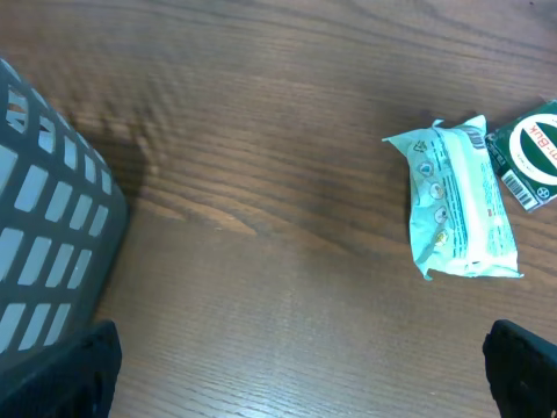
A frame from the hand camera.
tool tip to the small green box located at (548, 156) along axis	19.6cm.
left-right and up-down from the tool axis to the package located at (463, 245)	10.9cm to the right and 5.9cm down.
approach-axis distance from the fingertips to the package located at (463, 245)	14.4cm.
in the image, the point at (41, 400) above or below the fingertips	Below.
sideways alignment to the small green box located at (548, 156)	18.5cm to the right.
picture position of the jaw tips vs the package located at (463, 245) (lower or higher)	Lower.
